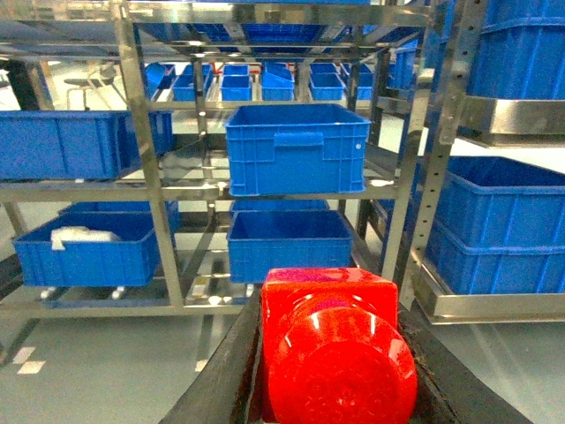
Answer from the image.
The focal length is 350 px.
### The red block at (331, 348) is how far from the camera?
6.3 cm

### The surface at (410, 253) is how far from the camera?
106.4 cm

### The red block at (331, 348) and the surface at (545, 66): distance?
90.4 cm

### Please compare the surface at (223, 37) and the surface at (486, 30) and say which is nearer to the camera.
the surface at (486, 30)

### closer one? the surface at (418, 393) / the surface at (545, 66)
the surface at (418, 393)

### Determine whether the surface at (342, 240) is positioned farther from the camera than the surface at (477, 50). (Y/N)
Y

